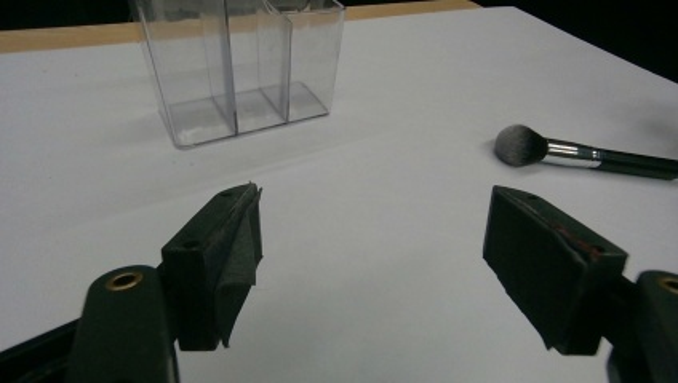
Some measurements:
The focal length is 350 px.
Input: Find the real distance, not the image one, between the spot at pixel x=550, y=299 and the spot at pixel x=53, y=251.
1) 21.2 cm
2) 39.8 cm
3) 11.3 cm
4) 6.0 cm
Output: 1
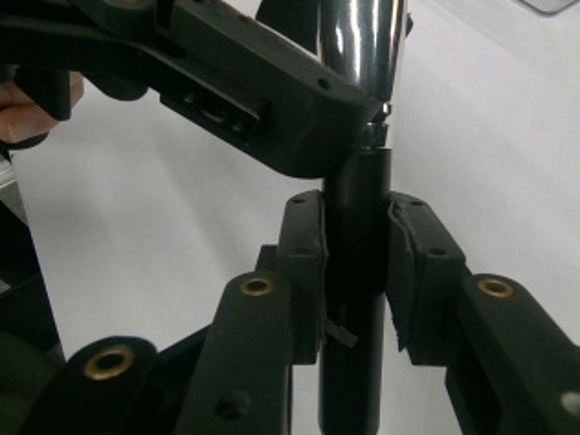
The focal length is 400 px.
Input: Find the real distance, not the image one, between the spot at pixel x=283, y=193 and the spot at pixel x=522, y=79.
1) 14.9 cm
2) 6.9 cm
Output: 1
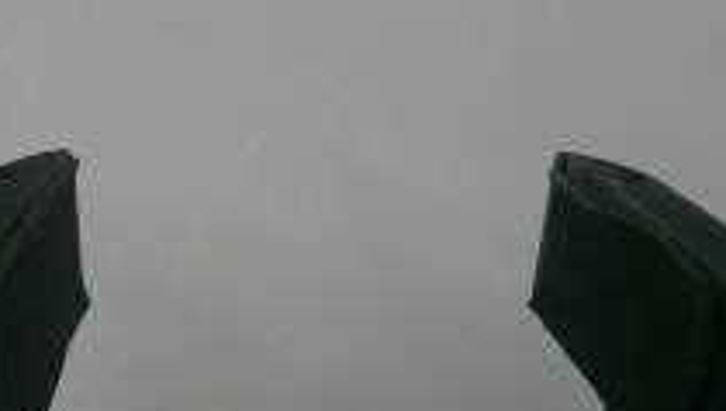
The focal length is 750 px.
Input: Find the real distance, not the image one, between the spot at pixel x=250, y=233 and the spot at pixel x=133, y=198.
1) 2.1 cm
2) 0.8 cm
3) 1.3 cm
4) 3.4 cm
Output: 4
